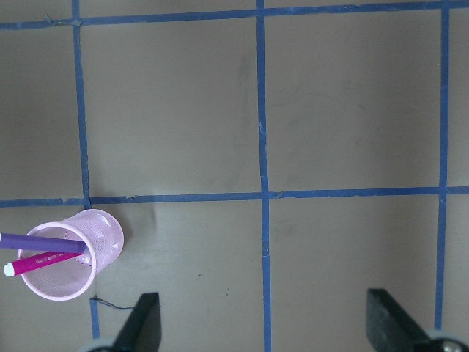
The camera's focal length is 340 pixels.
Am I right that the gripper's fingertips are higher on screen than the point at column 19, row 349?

Yes.

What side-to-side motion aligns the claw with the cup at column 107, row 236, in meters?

Left by 0.176 meters.

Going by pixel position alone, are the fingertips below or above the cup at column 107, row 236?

Below.

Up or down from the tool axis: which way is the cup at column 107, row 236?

Down.

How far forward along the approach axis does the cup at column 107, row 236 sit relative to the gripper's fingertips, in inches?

10.5 inches.

